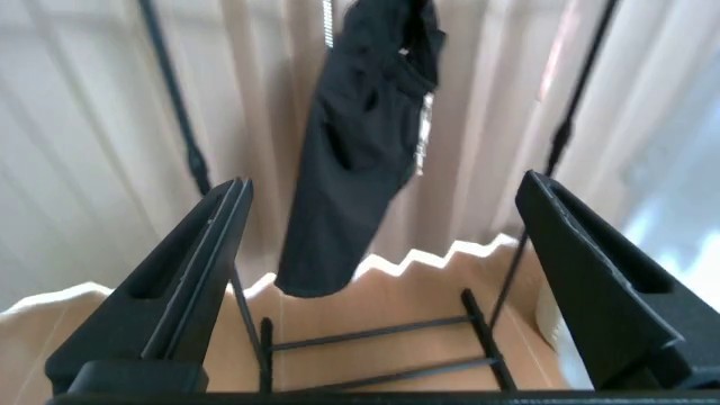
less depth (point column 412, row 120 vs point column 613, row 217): point column 412, row 120
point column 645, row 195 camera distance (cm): 152
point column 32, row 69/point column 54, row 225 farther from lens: point column 54, row 225
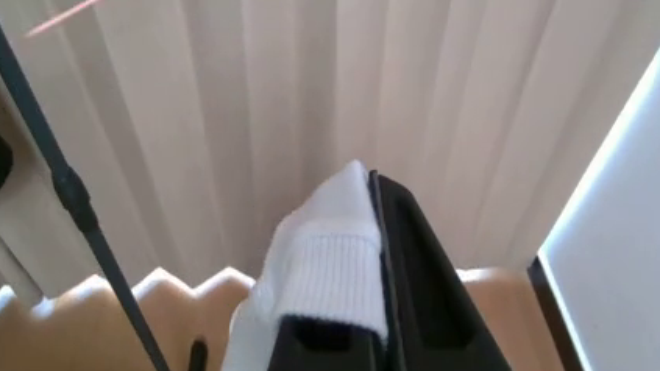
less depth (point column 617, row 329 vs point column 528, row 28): point column 528, row 28
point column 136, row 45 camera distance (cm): 92
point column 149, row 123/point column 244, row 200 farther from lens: point column 244, row 200
